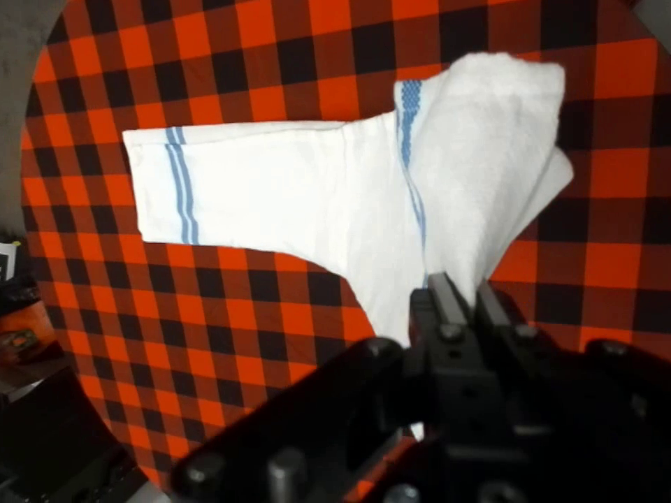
**What's the distance from my viewpoint to the towel at pixel <263, 185>?**
Roughly 22.1 in

**What's the distance from my viewpoint to point <535, 126>?**
Roughly 6.3 in

**What's the distance from my viewpoint to point <85, 47>?**
Roughly 24.3 in

**What's the distance from my viewpoint to point <231, 256>?**
Roughly 24.5 in

